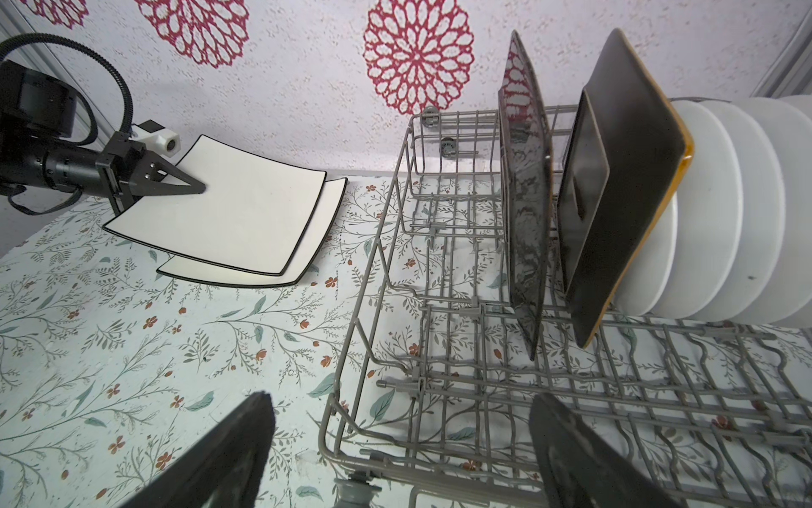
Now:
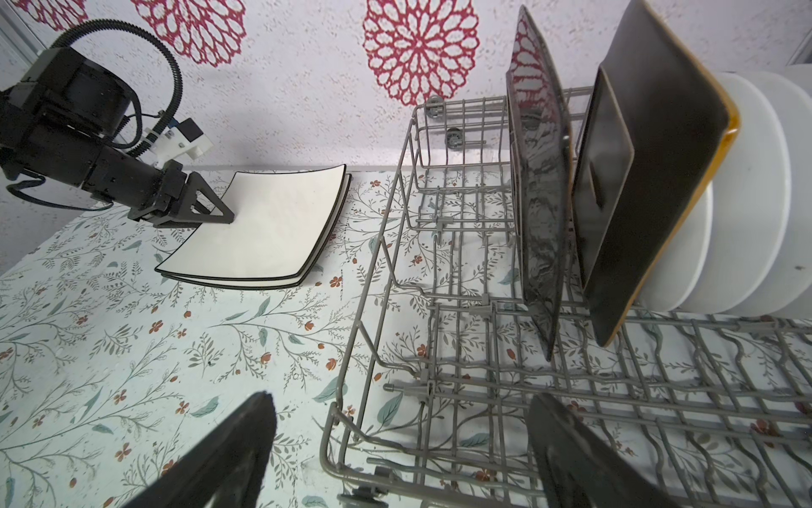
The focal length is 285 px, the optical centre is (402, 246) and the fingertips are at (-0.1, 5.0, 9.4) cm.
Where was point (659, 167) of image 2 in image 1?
[631, 184]
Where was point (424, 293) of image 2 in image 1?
[417, 295]
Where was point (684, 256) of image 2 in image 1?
[654, 265]
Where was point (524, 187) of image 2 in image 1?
[511, 198]
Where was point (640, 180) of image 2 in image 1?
[614, 194]
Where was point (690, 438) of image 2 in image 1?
[658, 432]
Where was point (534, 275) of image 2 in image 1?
[520, 280]
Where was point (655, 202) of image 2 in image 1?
[626, 215]
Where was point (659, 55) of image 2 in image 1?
[633, 84]
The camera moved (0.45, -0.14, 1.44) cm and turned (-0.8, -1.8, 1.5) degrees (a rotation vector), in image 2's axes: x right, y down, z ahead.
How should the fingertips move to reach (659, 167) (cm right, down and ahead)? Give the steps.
Same point in image 1: (631, 184)
Lens distortion: small
Corrected for the turn = (631, 184) rotated by (0.8, 1.8, -1.5) degrees = (645, 172)
Shift in x = 645 − 659 = -14 px
Pixels from centre = 645 − 402 = 243 px
Depth = (focal length × move right − pixels from centre × move ahead) ÷ shift = (285 × 0.45 − 243 × 1.44) ÷ (-14) = (128.25 − 349.92) ÷ (-14) = -221.67 ÷ (-14) = 15.8 cm
Right of the camera ≈ 14.3 cm
Down from the camera ≈ -4.1 cm
Offset = (right, down, depth) − fingertips = (14.3, -4.1, 15.8) − (-0.1, 5.0, 9.4) = (14.4, -9.1, 6.4) cm
If I closed now, would that point be between the fingertips? no
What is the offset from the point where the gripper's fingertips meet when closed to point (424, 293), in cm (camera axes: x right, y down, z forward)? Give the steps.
Same point in image 1: (417, 295)
Lens distortion: small
Corrected for the turn = (417, 295) rotated by (0.8, 1.8, -1.5) degrees = (427, 290)
Shift in x = 427 − 424 = 3 px, too small to triangulate
Depth ≈ 32.3 cm
Right of the camera ≈ 2.5 cm
Down from the camera ≈ 5.0 cm
Offset = (right, down, depth) − fingertips = (2.5, 5.0, 32.3) − (-0.1, 5.0, 9.4) = (2.6, 0.0, 22.9) cm
If I closed now, would that point be between the fingertips? no
